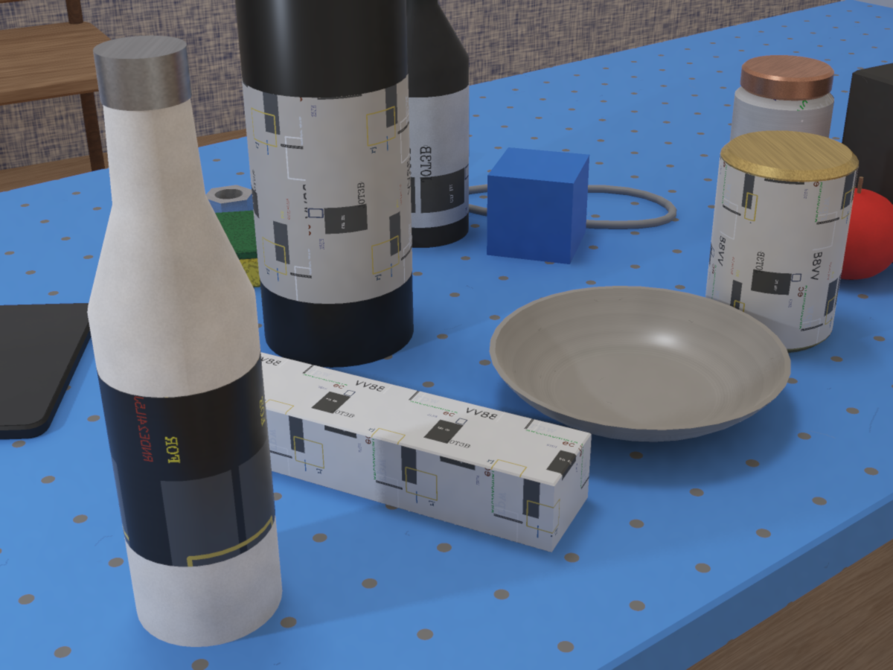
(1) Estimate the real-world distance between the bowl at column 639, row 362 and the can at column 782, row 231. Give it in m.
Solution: That's roughly 0.10 m.
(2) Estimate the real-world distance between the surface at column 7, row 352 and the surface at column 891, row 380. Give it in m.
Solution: That's roughly 0.49 m.
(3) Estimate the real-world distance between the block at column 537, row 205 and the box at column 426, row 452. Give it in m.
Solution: That's roughly 0.29 m.
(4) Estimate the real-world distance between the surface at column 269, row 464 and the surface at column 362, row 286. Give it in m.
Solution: That's roughly 0.20 m.
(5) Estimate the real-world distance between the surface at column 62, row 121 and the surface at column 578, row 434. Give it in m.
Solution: That's roughly 2.73 m.
